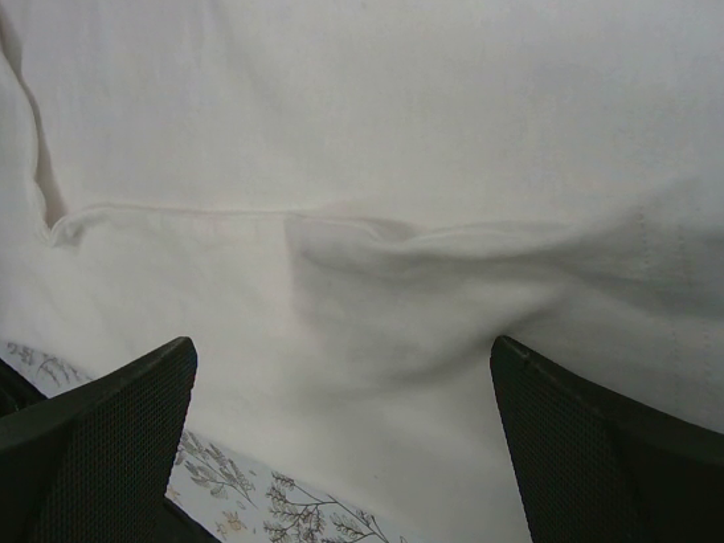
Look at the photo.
For pixel <172, 156> versus pixel <404, 419>, closer to the camera is pixel <404, 419>.
Looking at pixel <217, 3> and pixel <620, 404>, the camera sits closer to pixel <620, 404>.
Pixel <548, 74> lies at a distance from pixel <620, 404> of about eighty-two millimetres.
Pixel <548, 74> appears at a camera distance of one hundred thirty-one millimetres.
From the viewpoint of this photo, pixel <307, 94> is one hundred eighty millimetres away.
Pixel <147, 184> lies at roughly two hundred fifty-five millimetres from the camera.
